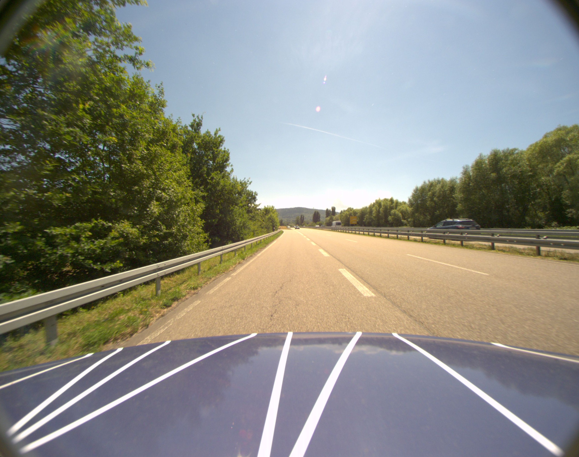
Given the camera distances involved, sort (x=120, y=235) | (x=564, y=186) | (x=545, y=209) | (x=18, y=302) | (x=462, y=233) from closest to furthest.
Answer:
(x=18, y=302), (x=120, y=235), (x=462, y=233), (x=564, y=186), (x=545, y=209)

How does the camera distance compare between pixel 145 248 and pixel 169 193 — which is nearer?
pixel 145 248

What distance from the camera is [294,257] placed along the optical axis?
35.3 feet

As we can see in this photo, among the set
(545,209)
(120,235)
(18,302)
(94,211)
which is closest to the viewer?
(18,302)

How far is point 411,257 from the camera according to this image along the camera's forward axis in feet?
31.4

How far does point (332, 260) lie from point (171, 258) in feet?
21.9

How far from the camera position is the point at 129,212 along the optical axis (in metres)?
6.53

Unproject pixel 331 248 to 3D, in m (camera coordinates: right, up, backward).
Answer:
(2.85, -1.24, -14.29)

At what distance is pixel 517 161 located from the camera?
30545 mm

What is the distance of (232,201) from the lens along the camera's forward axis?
570 inches

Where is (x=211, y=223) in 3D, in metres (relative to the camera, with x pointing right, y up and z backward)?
(-4.91, 0.46, -12.56)

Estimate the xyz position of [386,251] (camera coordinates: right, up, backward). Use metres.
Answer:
(5.75, -1.22, -12.18)

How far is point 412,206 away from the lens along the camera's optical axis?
4724cm

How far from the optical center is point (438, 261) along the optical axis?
27.8 feet

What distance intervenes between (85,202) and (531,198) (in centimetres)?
4281

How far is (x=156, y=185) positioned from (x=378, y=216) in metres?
62.0

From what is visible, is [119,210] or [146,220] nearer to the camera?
[119,210]

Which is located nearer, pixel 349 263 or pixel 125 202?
pixel 125 202

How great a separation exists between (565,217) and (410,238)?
31756mm

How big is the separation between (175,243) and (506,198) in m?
39.5

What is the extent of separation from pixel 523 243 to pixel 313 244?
11.9 metres

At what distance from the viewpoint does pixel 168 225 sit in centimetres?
727

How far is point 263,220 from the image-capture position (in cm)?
3670
